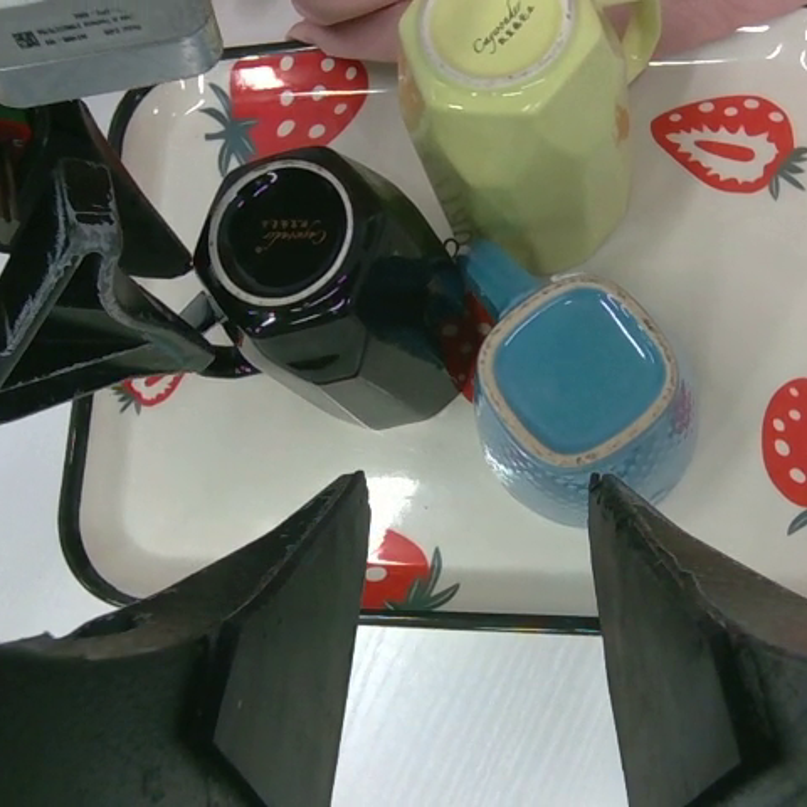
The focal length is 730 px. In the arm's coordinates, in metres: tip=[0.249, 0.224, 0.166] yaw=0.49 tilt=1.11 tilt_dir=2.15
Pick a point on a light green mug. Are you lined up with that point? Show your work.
Light green mug: at (520, 68)
Going straight down, the gripper lands at: (545, 525)
Gap right in the picture ≈ 0.004 m
Gap up in the picture ≈ 0.127 m
Picture right, in the arm's axes = (cos(yaw), sin(yaw)) = (cos(0.49), sin(0.49)) = (0.882, 0.471)
Picture up, in the arm's axes = (-sin(yaw), cos(yaw)) = (-0.471, 0.882)
Move = gap right × picture right + gap up × picture up = 0.004 × (0.882, 0.471) + 0.127 × (-0.471, 0.882) = (-0.056, 0.114) m
Target = tip + move = (0.249, 0.224) + (-0.056, 0.114) = (0.193, 0.338) m
Distance to move = √((-0.056)² + 0.114²) = 0.127 m
Lined up (within 0.02 m)? 0.127 ≥ 0.02, so no
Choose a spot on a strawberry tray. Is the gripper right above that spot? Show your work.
Strawberry tray: at (752, 251)
Going straight down, the gripper lands at: (545, 525)
Gap right in the picture ≈ 0.088 m
Gap up in the picture ≈ 0.113 m
Picture right, in the arm's axes = (cos(yaw), sin(yaw)) = (cos(0.49), sin(0.49)) = (0.882, 0.471)
Picture up, in the arm's axes = (-sin(yaw), cos(yaw)) = (-0.471, 0.882)
Move = gap right × picture right + gap up × picture up = 0.088 × (0.882, 0.471) + 0.113 × (-0.471, 0.882) = (0.024, 0.141) m
Target = tip + move = (0.249, 0.224) + (0.024, 0.141) = (0.273, 0.365) m
Distance to move = √(0.024² + 0.141²) = 0.143 m
Lined up (within 0.02 m)? 0.143 ≥ 0.02, so no
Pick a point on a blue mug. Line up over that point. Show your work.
Blue mug: at (584, 379)
Going straight down, the gripper lands at: (545, 525)
Gap right in the picture ≈ 0.021 m
Gap up in the picture ≈ 0.034 m
Picture right, in the arm's axes = (cos(yaw), sin(yaw)) = (cos(0.49), sin(0.49)) = (0.882, 0.471)
Picture up, in the arm's axes = (-sin(yaw), cos(yaw)) = (-0.471, 0.882)
Move = gap right × picture right + gap up × picture up = 0.021 × (0.882, 0.471) + 0.034 × (-0.471, 0.882) = (0.003, 0.040) m
Target = tip + move = (0.249, 0.224) + (0.003, 0.040) = (0.252, 0.264) m
Distance to move = √(0.003² + 0.040²) = 0.040 m
Lined up already (within 0.02 m)? 0.040 ≥ 0.02, so no
